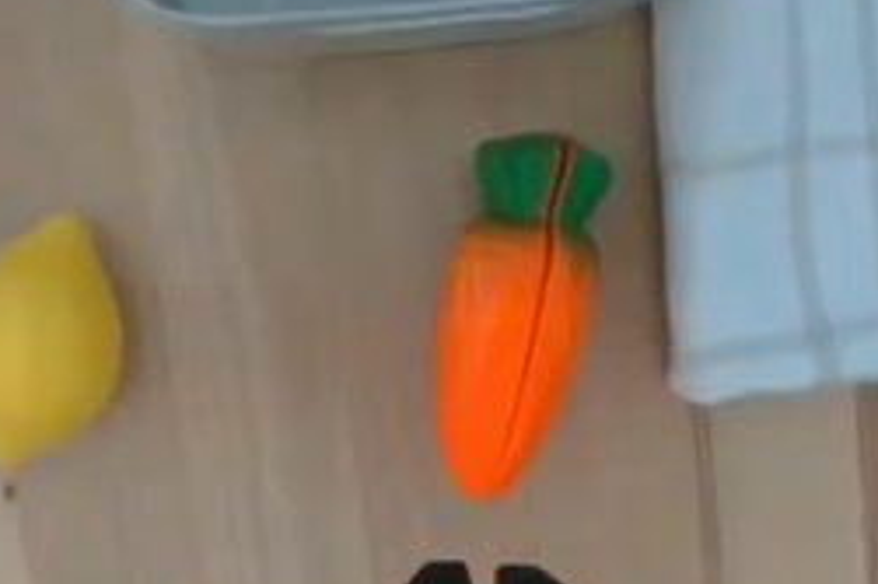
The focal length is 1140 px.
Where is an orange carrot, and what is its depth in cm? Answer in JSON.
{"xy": [512, 344], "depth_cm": 27.1}
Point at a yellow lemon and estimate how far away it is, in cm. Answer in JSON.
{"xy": [36, 340], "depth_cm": 26.2}
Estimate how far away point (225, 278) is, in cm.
30.0
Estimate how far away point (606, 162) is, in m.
0.274
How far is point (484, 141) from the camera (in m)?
0.280
